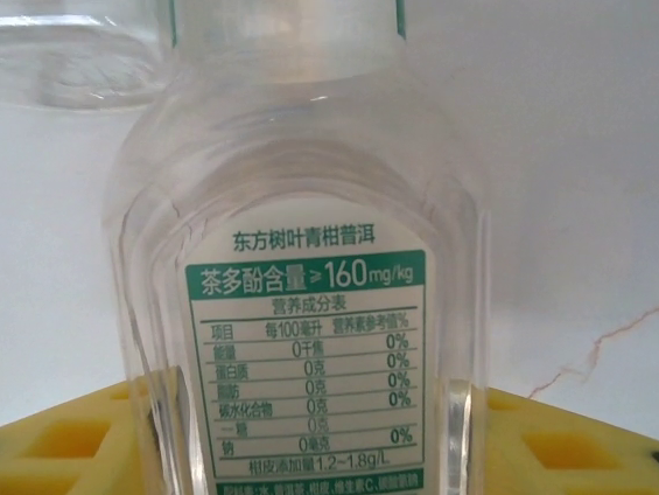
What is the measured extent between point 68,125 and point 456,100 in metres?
0.11

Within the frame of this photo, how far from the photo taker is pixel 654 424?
15.0 cm

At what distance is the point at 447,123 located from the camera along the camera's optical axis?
0.14 m

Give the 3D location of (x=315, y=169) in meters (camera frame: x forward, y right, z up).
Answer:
(0.132, -0.004, 0.022)

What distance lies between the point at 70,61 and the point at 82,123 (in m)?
0.02

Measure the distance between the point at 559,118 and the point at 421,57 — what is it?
1.81 inches

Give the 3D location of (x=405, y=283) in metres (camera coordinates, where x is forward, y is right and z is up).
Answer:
(0.063, 0.010, -0.005)

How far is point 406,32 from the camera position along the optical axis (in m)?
0.13

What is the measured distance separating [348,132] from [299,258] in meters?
0.08

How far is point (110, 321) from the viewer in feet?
0.44

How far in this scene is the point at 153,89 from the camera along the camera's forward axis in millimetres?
129

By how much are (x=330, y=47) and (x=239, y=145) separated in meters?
0.04

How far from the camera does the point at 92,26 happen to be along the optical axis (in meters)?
0.13

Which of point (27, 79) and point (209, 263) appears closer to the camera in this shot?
point (209, 263)

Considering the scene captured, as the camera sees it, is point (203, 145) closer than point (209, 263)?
No

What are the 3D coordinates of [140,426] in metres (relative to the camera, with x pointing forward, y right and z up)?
(0.069, -0.029, -0.027)

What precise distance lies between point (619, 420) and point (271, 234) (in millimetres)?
144

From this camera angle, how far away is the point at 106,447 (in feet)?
0.21

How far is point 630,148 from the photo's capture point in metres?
0.14

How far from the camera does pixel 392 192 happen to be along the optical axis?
135 millimetres

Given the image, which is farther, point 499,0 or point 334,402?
point 499,0
